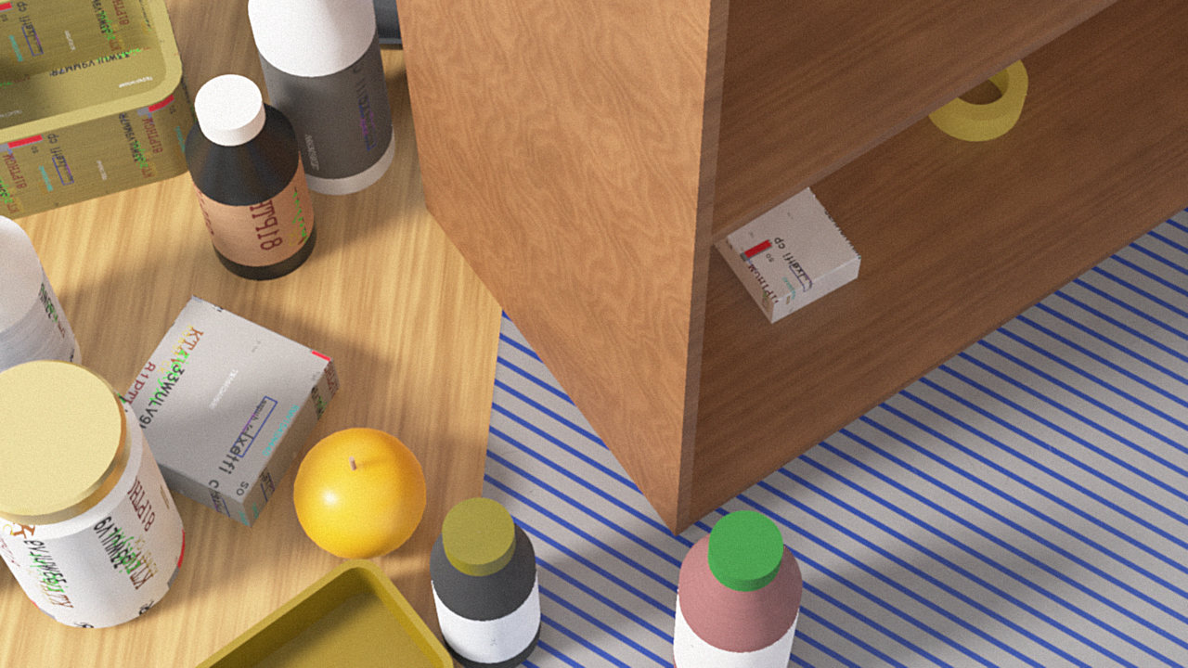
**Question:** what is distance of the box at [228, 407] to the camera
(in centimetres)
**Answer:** 102.1 centimetres

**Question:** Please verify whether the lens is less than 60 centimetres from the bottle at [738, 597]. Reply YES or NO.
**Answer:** NO

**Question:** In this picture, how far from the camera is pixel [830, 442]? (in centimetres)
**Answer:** 104.4 centimetres

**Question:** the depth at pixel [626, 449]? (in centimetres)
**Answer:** 101.4 centimetres

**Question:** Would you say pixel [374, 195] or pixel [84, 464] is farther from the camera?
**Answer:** Pixel [374, 195]

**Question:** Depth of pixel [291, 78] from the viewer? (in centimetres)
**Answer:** 102.3 centimetres

